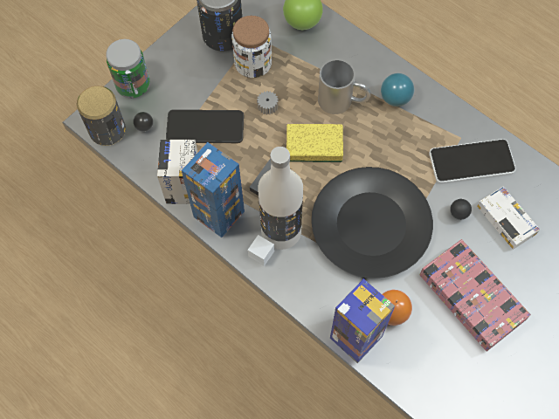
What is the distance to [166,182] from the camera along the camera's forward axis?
143.6cm

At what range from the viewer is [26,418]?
1967 millimetres

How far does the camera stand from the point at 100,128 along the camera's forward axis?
59.45 inches

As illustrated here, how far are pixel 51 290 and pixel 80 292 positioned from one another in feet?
0.264

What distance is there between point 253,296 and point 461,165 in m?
0.765

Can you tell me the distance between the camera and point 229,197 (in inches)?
54.84

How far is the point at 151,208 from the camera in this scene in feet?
7.228

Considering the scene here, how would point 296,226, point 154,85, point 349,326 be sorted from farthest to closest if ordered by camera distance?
point 154,85
point 296,226
point 349,326

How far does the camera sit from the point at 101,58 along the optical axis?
2.414 meters

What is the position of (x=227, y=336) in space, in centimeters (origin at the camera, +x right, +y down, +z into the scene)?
(-13.5, 33.0, 204.9)

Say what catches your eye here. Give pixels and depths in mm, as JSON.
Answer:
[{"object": "sponge", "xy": [314, 142], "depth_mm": 1541}, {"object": "jar", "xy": [251, 46], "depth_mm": 1540}]

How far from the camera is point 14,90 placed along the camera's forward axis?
236.8cm

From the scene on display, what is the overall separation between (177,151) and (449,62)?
1.240 metres

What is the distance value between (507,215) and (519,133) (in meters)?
0.890

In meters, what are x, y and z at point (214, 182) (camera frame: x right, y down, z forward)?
(-0.109, -0.046, 1.320)

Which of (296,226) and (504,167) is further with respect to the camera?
(504,167)

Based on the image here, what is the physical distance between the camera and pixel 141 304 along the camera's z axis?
208.7cm

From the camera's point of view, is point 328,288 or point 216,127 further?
point 216,127
